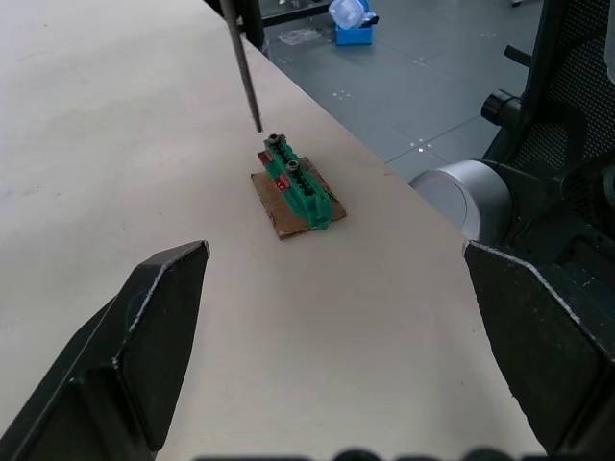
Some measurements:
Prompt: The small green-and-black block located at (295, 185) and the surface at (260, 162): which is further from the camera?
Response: The surface at (260, 162).

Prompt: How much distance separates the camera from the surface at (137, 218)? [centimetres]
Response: 16.5 cm.

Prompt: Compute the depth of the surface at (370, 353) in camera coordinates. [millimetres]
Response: 116 mm.

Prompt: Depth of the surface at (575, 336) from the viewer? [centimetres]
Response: 6.2 cm.

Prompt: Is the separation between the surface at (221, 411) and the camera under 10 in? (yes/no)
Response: Yes.

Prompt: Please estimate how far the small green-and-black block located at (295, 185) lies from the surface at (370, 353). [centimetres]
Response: 6.9 cm.

